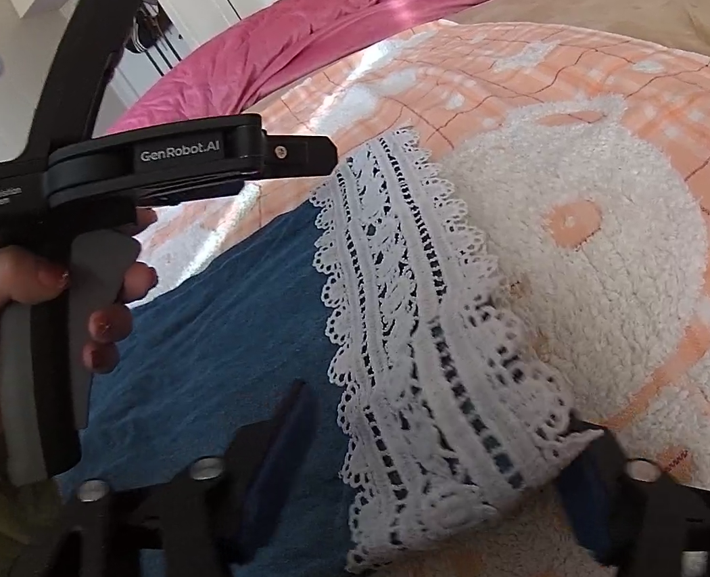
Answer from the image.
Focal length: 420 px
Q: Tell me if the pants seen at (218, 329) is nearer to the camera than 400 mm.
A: yes
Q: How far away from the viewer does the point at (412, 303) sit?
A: approximately 126 mm
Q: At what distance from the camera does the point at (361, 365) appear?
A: approximately 131 mm
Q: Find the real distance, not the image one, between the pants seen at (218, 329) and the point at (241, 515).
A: approximately 151 mm
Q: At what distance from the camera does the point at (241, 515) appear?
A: approximately 69 mm
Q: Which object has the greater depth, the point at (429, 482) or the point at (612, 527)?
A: the point at (429, 482)
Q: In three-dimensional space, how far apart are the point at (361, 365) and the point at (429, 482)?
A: approximately 47 mm
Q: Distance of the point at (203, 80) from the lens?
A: approximately 816 mm
